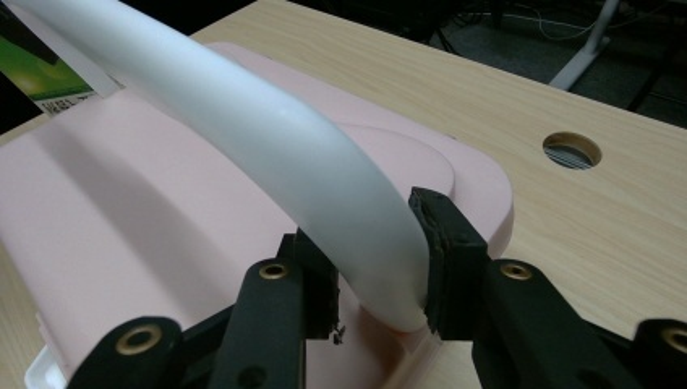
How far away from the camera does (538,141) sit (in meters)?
0.341

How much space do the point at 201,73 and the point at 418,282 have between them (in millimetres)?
62

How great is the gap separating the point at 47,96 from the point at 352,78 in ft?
1.130

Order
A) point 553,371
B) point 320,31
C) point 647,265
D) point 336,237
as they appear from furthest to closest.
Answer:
point 320,31
point 647,265
point 336,237
point 553,371

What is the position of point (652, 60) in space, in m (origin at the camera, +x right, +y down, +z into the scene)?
(1.217, -0.524, 1.378)

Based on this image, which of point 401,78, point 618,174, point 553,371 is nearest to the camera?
point 553,371

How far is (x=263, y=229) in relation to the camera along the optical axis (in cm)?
16.2

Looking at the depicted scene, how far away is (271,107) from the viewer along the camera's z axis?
64mm

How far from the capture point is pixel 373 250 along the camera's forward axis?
68mm

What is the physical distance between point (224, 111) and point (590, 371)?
0.232ft

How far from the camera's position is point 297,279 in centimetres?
7.0

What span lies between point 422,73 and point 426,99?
0.051 metres

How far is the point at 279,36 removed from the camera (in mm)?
526

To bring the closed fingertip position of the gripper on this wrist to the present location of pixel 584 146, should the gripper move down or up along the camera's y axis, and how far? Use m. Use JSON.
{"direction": "up", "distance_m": 0.053}

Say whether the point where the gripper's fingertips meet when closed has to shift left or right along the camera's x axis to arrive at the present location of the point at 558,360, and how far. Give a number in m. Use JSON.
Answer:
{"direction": "right", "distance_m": 0.021}

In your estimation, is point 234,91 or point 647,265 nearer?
point 234,91

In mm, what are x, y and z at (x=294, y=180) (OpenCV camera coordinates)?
(-9, -2, 64)

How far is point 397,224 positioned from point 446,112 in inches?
13.47

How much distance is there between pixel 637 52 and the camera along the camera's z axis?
4.661 ft

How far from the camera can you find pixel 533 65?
144.4cm

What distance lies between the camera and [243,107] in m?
0.064

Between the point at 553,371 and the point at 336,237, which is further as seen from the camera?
the point at 336,237

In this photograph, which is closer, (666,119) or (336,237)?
(336,237)

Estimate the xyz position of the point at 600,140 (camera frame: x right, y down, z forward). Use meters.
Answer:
(0.246, -0.051, 0.334)

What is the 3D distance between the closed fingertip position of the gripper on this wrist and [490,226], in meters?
0.063

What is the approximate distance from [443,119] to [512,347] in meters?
0.344

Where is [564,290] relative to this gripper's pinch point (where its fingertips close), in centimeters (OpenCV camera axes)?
(14.9, 6.3, 13.7)
